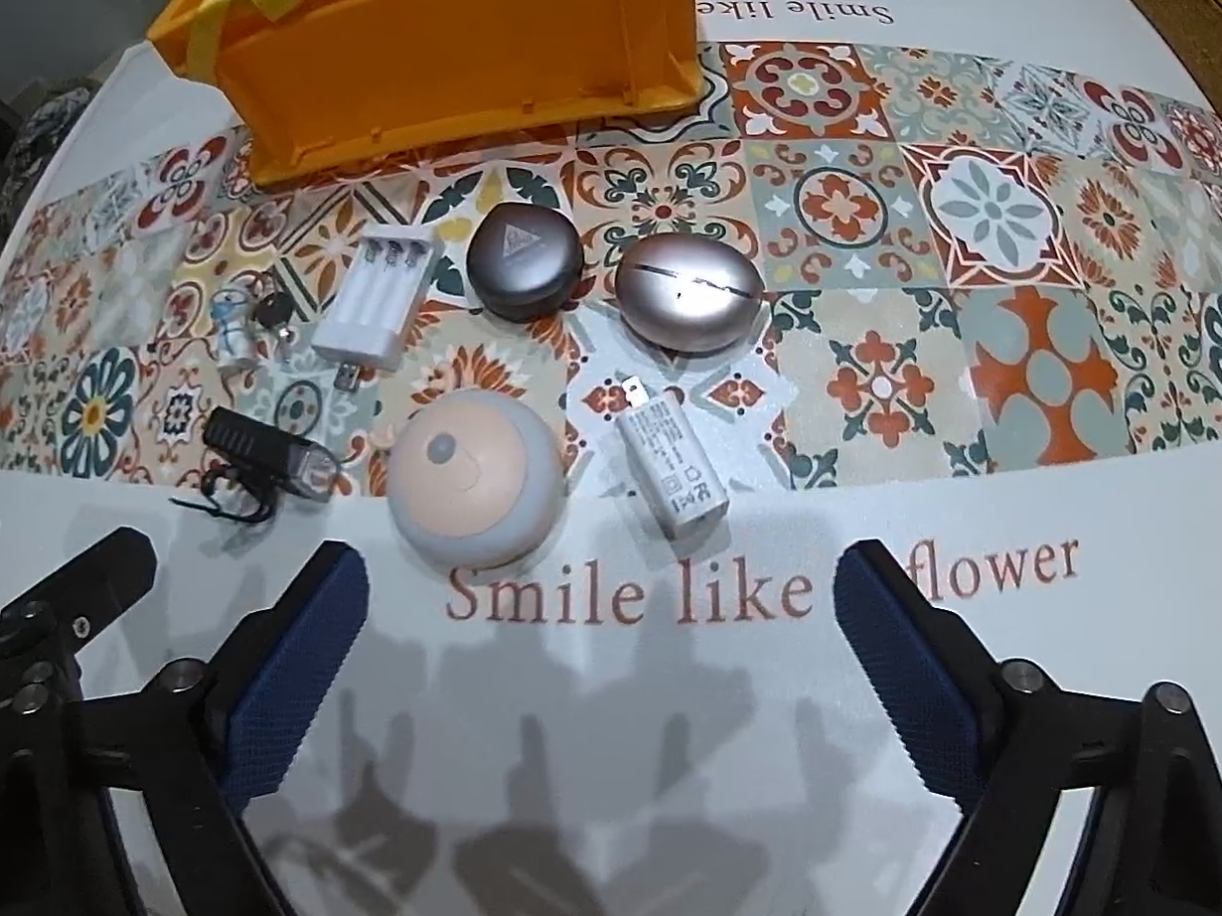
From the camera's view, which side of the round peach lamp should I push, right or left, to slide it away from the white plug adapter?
right
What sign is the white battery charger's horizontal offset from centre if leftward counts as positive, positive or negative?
positive
